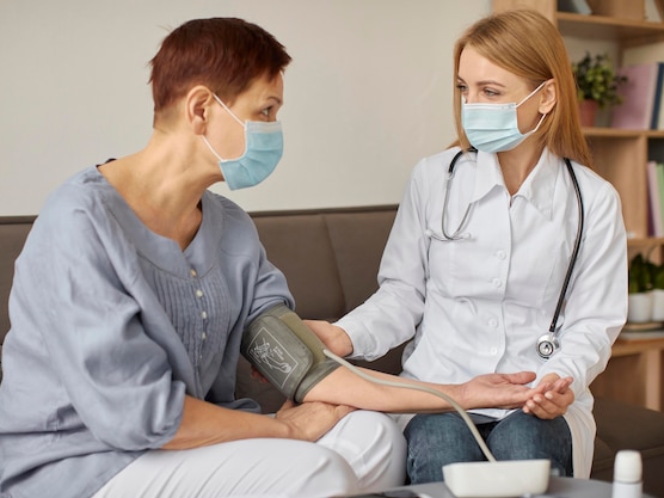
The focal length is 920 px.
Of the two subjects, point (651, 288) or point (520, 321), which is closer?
point (520, 321)

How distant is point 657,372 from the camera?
3200mm

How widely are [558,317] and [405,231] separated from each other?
378mm

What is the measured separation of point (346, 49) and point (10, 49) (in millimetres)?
996

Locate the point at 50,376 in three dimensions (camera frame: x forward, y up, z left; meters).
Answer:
(1.40, -0.19, 0.43)

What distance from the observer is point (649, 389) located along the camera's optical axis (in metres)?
3.22

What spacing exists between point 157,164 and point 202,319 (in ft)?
0.87

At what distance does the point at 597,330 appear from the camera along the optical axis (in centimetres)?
187

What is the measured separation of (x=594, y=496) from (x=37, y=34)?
5.60ft

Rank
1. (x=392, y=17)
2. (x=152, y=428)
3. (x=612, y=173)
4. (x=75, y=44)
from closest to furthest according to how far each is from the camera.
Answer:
(x=152, y=428) < (x=75, y=44) < (x=392, y=17) < (x=612, y=173)

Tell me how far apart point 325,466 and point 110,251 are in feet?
1.50

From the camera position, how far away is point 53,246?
1350 mm

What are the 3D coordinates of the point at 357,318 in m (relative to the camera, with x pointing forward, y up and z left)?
(1.92, -0.14, -0.05)

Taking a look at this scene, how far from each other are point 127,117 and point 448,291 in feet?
3.27

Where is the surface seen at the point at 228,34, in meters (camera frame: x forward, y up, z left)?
(1.49, 0.35, 0.17)

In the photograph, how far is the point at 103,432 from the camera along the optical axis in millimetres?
1317

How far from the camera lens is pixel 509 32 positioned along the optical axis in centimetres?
191

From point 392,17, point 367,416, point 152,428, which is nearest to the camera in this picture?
point 152,428

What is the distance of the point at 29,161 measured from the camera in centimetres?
227

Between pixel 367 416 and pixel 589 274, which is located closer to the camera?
pixel 367 416

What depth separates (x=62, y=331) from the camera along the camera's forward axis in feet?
4.34

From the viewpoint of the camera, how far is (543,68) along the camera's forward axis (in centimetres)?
193

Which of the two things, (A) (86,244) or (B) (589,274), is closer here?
(A) (86,244)
